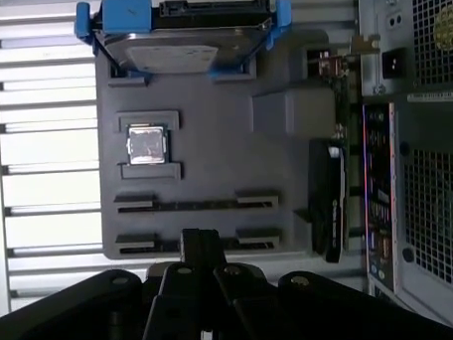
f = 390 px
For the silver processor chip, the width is 3.4 cm.
